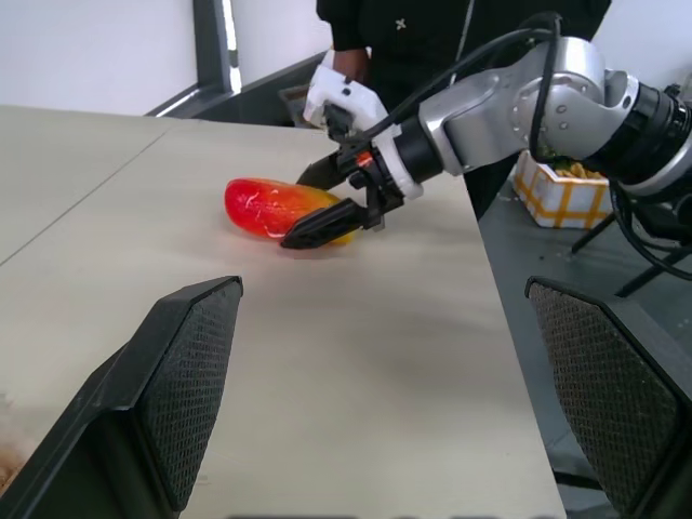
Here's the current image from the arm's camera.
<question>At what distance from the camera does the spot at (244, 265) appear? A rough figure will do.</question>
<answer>34 cm, roughly.</answer>
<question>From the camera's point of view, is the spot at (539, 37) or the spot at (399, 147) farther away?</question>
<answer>My answer is the spot at (399, 147).</answer>
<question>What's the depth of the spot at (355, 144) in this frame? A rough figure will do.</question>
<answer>Roughly 32 cm from the viewpoint.</answer>
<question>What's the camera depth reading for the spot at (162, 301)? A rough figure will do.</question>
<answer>Around 8 cm.</answer>
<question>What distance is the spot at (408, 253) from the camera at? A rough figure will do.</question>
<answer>Close to 37 cm.</answer>
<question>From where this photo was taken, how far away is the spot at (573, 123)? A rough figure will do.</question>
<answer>Its depth is about 27 cm.</answer>
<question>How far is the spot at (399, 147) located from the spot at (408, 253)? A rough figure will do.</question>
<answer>About 10 cm.</answer>
